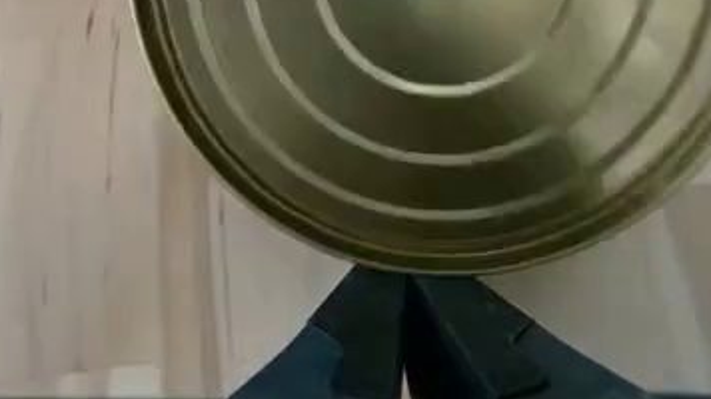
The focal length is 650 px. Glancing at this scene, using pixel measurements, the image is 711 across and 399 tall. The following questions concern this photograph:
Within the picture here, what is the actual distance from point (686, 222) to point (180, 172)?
0.096m

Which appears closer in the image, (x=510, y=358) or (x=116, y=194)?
(x=510, y=358)

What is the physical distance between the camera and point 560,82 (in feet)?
0.280

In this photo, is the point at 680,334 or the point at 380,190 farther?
the point at 680,334

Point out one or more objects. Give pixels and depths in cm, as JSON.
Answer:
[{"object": "gold-top can", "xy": [460, 14], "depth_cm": 8.7}]

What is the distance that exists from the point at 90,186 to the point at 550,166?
0.088m

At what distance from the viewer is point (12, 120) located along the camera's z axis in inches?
5.19

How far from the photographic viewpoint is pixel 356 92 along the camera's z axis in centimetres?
8.9

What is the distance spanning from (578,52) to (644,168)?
0.017 m

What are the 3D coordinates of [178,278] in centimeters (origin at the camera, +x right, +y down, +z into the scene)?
(-3.3, 1.4, 12.0)

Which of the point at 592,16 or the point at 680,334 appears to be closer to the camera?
the point at 592,16

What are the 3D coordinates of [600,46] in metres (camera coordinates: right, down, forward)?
(0.032, -0.020, 0.084)

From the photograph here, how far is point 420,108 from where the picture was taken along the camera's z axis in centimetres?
8.8

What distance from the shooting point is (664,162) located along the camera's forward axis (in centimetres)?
8.3

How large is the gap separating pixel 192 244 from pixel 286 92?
46 mm

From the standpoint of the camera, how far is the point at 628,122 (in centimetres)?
8.3

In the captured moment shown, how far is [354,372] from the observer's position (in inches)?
2.50

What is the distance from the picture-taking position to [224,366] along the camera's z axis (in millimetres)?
115
